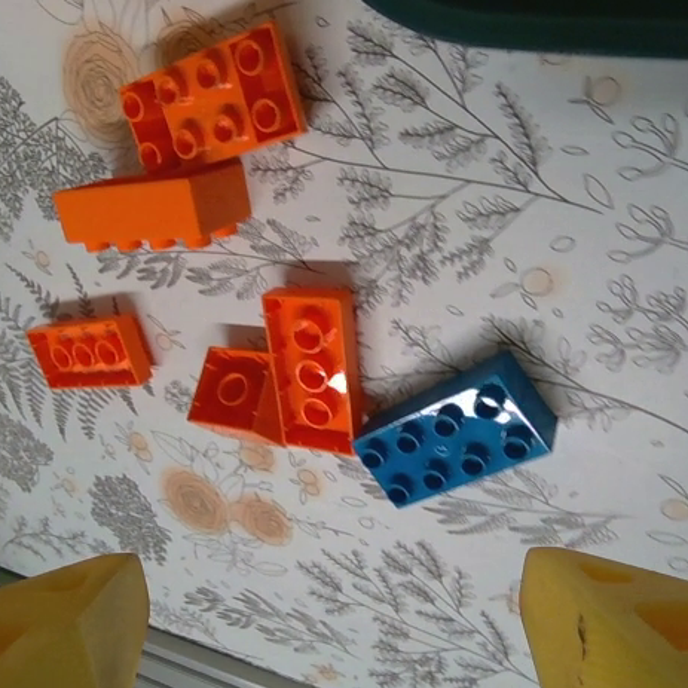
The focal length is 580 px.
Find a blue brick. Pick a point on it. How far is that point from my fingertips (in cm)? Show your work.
Where the fingertips would meet: at (334, 577), depth ≈ 9.3 cm
Blue brick: at (456, 431), depth ≈ 18.6 cm
Forward = object depth − fingertip depth = 18.6 − 9.3 = 9.3 cm
Right of the fingertips ≈ 4.1 cm
Down from the fingertips ≈ -1.1 cm
Total distance = √(forward² + right² + down²) = √(9.3² + 4.1² + (-1.1)²) = 10.2 cm
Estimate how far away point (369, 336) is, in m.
0.212
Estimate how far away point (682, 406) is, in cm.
17.5
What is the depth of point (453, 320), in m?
0.196
